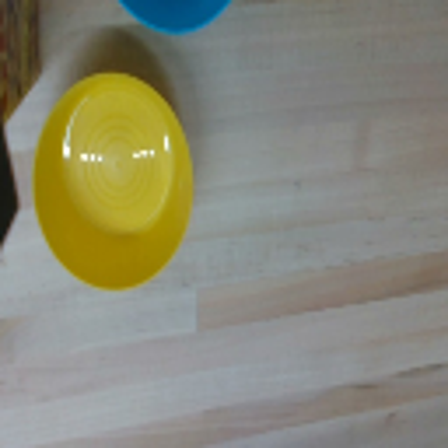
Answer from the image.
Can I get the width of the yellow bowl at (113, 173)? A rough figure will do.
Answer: 11 cm
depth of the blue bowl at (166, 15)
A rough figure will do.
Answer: 30 cm
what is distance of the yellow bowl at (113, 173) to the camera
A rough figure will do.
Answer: 35 cm
